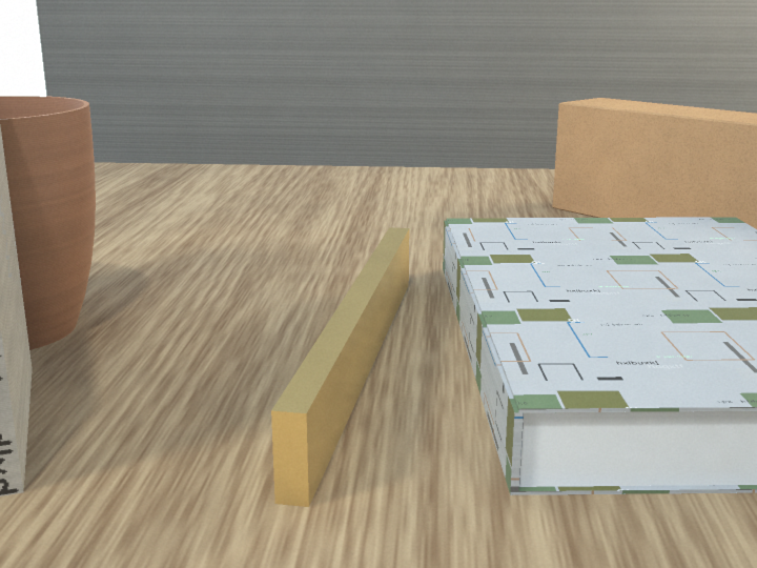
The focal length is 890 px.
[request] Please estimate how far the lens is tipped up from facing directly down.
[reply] 72 deg
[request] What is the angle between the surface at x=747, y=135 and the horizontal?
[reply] 90 deg
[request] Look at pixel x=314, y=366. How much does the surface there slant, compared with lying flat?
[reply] 0 deg
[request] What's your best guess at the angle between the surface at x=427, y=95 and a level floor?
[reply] 90 deg
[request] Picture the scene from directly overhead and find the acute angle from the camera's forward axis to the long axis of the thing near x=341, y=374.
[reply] 10 deg
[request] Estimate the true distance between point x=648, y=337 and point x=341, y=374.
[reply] 3 inches
